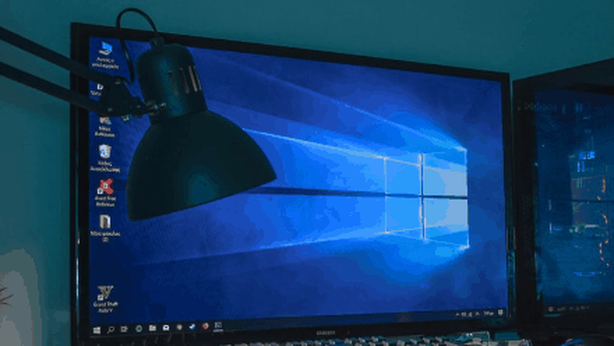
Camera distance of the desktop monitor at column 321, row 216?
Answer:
1.80 m.
